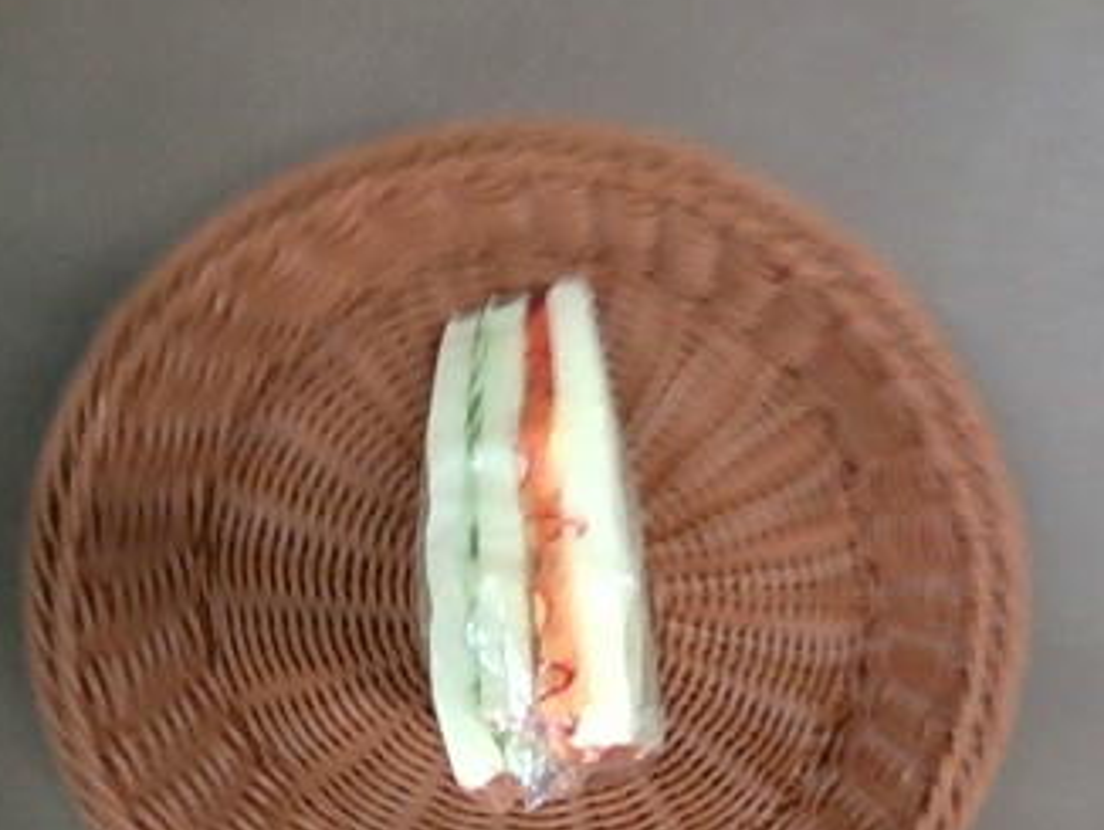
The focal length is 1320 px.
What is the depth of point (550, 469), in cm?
35.8
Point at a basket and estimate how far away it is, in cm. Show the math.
Pixel: (245, 658)
Opposite edges: (45, 720), (1005, 480)
Span in the image = sqrt((1005 - 45)^2 + (720 - 480)^2) = 990 px
Real span: about 29.2 cm
Depth = focal length * real span / span in the image = 1320 * 29.2 / 990 = 38.9 cm
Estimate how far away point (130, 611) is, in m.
0.403
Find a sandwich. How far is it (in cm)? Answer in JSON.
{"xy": [540, 540], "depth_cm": 35.0}
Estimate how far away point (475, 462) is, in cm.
36.7
